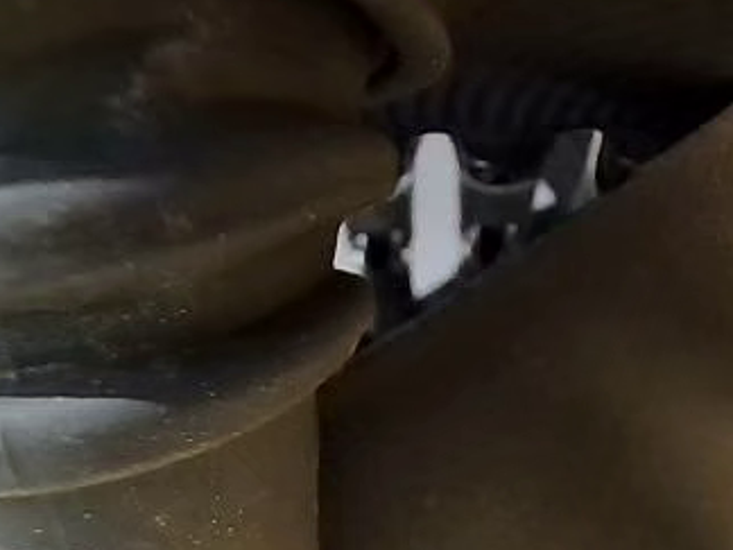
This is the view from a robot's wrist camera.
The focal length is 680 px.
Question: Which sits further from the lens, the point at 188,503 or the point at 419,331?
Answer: point at 419,331

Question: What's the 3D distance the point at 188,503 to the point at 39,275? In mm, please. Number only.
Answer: 23

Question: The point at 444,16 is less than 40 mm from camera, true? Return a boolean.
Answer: false

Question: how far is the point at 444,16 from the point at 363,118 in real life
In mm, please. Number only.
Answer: 14

